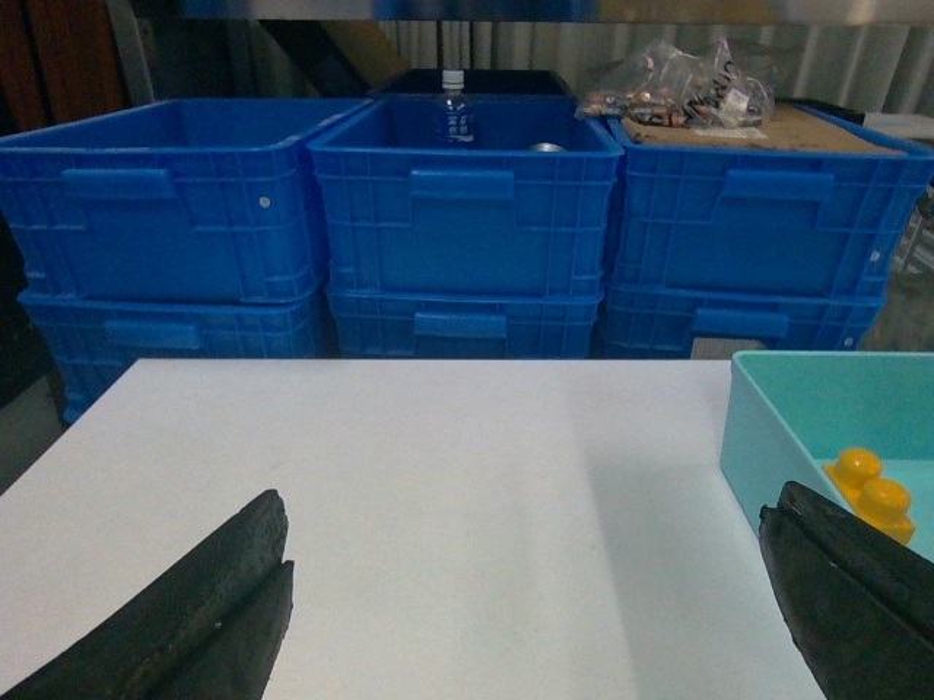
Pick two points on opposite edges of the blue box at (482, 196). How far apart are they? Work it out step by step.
Actual span: about 29.0 cm
Opposite edges: (324, 195), (607, 198)
Span in the image = sqrt((607 - 324)^2 + (198 - 195)^2) = 283 px
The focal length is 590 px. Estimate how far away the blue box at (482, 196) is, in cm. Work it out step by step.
Depth = focal length * actual span / span in the image = 590 * 29.0 / 283 = 60.5 cm
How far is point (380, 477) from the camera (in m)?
0.48
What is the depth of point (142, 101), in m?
0.93
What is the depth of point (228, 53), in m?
1.16
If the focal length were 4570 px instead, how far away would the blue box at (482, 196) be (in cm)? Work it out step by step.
Depth = focal length * actual span / span in the image = 4570 * 29.0 / 283 = 468.3 cm
